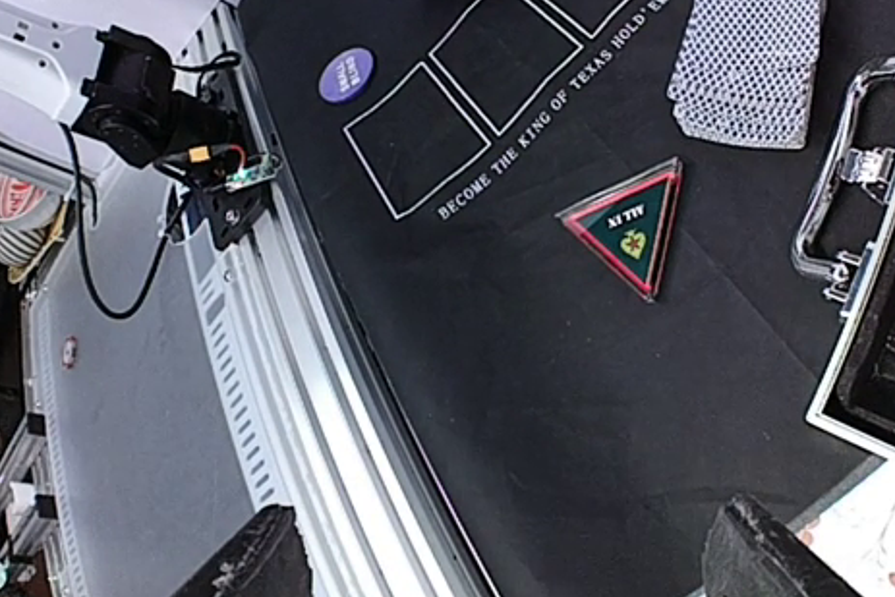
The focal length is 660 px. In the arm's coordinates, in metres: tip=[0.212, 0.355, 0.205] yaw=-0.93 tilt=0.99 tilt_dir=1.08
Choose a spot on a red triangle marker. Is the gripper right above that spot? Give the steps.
Red triangle marker: pixel (625, 223)
Spot straight below the gripper: (760, 480)
Gap right in the image ≈ -0.051 m
Gap up in the image ≈ 0.126 m
Image right, in the arm's axes = (cos(yaw), sin(yaw)) = (cos(-0.93), sin(-0.93)) = (0.598, -0.802)
Image up, in the arm's axes = (-sin(yaw), cos(yaw)) = (0.802, 0.598)
Move = gap right × image right + gap up × image up = -0.051 × (0.598, -0.802) + 0.126 × (0.802, 0.598) = (0.071, 0.116) m
Goal = tip + move = (0.212, 0.355) + (0.071, 0.116) = (0.283, 0.471) m
Distance to move = √(0.071² + 0.116²) = 0.136 m
Lined up (within 0.02 m)? 0.136 ≥ 0.02, so no
